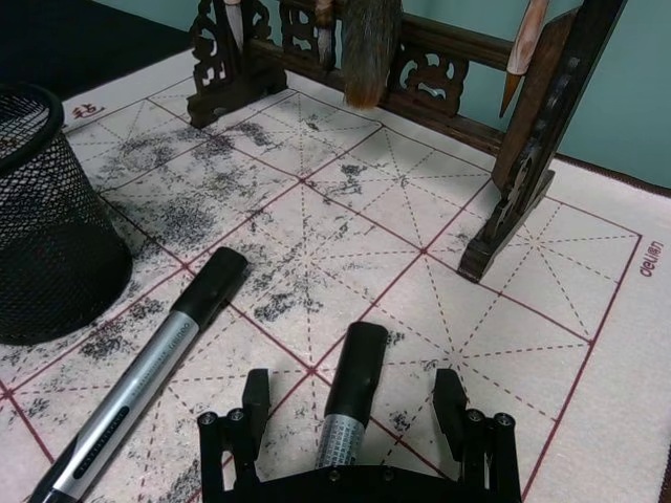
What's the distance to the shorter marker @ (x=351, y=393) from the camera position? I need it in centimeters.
The shorter marker @ (x=351, y=393) sits about 17.1 cm away.
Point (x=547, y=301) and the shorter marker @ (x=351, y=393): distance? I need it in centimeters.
Roughly 12.4 cm in a straight line.
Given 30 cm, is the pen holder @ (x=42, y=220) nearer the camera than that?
yep
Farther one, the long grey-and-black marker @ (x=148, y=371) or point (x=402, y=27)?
Point (x=402, y=27), it's more distant.
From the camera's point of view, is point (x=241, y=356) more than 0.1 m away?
yep
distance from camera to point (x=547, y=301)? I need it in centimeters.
Around 22.2 cm.
